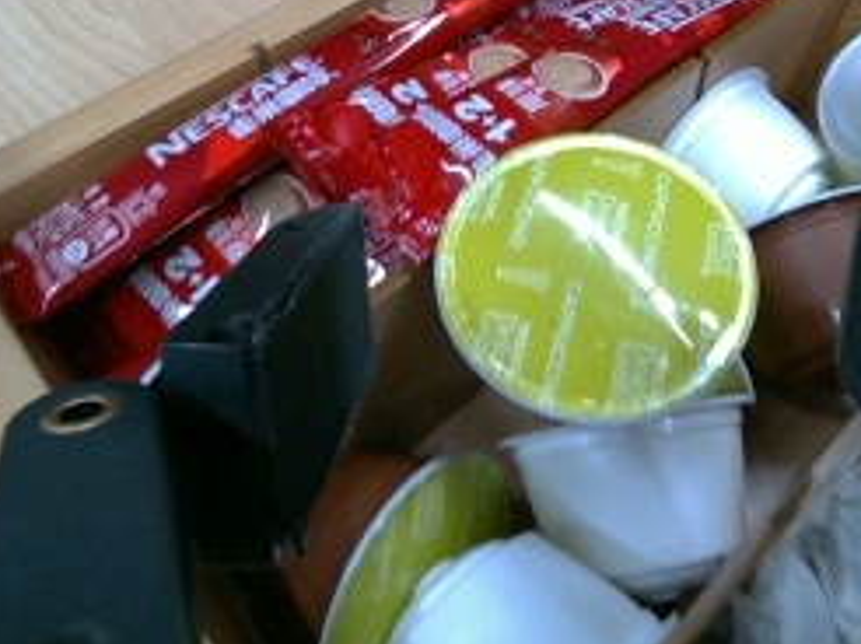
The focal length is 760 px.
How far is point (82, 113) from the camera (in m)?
0.154
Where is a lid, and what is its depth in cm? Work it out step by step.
Position in the image: (593, 292)
Edge pixels: (440, 288), (751, 266)
Apparent size = √((751 − 440)² + (288 − 266)²) = 312 px
Physical size ≈ 5.1 cm
Depth = focal length × physical size ÷ apparent size = 760 × 5.1 ÷ 312 = 12.4 cm
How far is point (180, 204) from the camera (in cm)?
14.4
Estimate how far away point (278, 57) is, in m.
0.169
